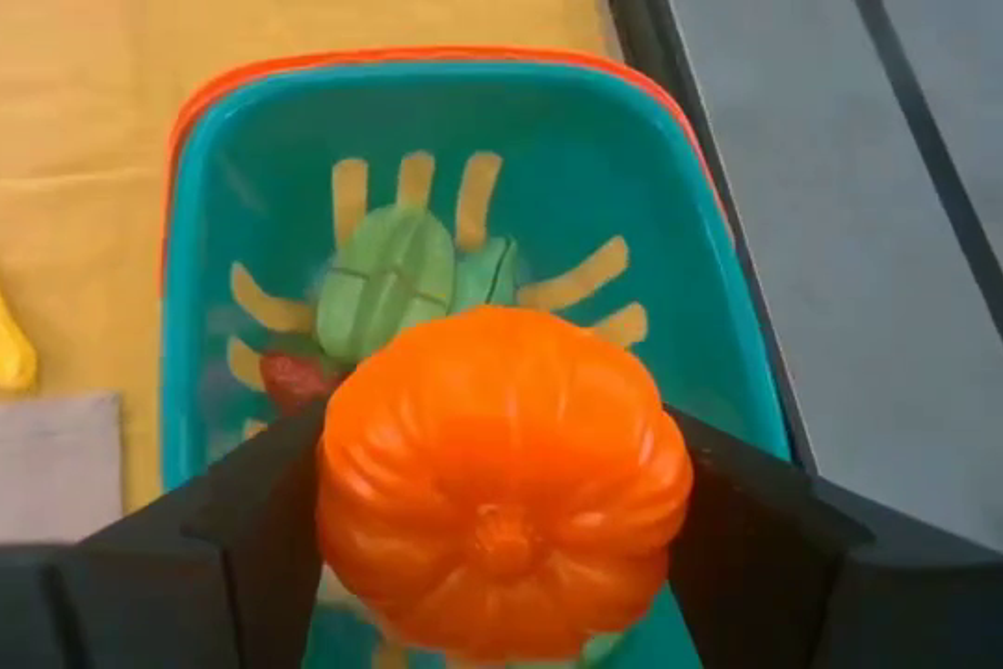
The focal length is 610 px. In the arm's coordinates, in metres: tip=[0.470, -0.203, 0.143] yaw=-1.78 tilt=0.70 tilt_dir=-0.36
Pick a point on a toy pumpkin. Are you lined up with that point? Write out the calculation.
Toy pumpkin: at (509, 467)
Spot straight below the gripper: (471, 433)
Error right in the picture ≈ -0.002 m
Error up in the picture ≈ -0.010 m
Picture right, in the arm's axes = (cos(yaw), sin(yaw)) = (cos(-1.78), sin(-1.78)) = (-0.208, -0.978)
Picture up, in the arm's axes = (-sin(yaw), cos(yaw)) = (0.978, -0.208)
Move = error right * picture right + error up * picture up = -0.002 * (-0.208, -0.978) + (-0.010) * (0.978, -0.208) = (-0.009, 0.004) m
Goal = tip + move = (0.470, -0.203) + (-0.009, 0.004) = (0.461, -0.199) m
Length of the move = sqrt((-0.009)^2 + 0.004^2) = 0.010 m
Lined up (within 0.02 m)? 0.010 < 0.02, so yes
